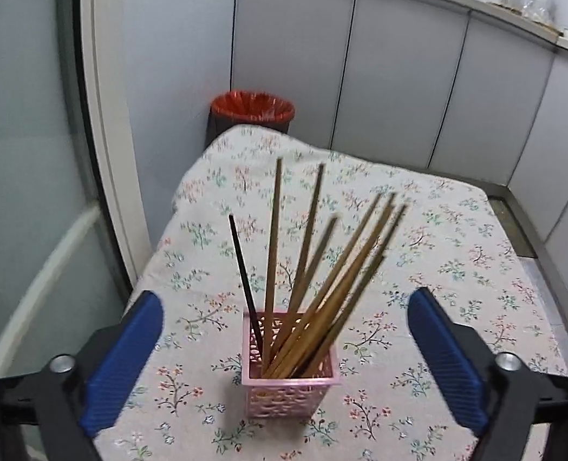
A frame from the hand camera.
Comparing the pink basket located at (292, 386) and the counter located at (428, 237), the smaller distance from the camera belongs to the pink basket.
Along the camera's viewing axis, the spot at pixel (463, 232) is 54.7 cm out.
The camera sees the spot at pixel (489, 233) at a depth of 55.0 cm.
